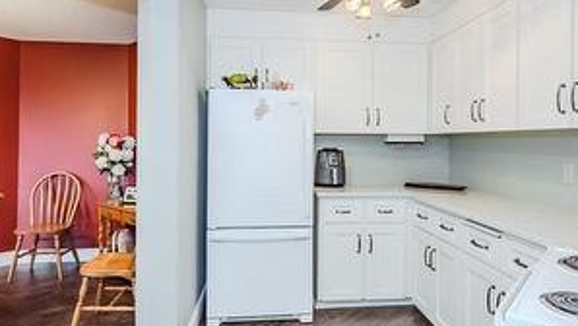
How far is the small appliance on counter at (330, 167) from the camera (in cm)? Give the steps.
Edges: (330, 147), (330, 187)
Physical size ≈ 34.6 cm
Apparent size = 187 - 147 = 40 px
Focal length ≈ 410 px
Depth = focal length · physical size / apparent size = 410 · 34.6 / 40 = 354.6 cm
